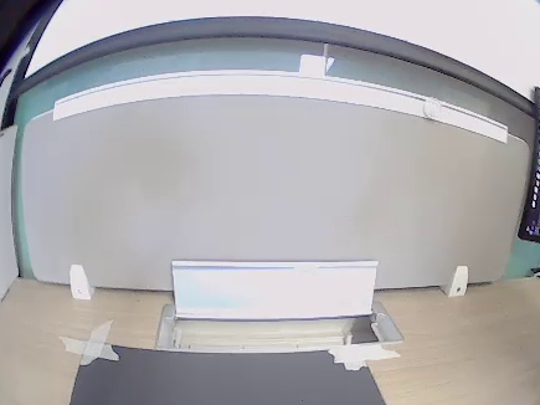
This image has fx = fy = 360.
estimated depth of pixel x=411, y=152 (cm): 48.3
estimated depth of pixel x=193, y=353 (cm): 41.1
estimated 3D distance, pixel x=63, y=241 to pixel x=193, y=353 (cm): 30.1
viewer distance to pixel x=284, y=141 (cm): 46.5
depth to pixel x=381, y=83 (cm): 46.2
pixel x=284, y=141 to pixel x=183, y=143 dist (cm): 13.8
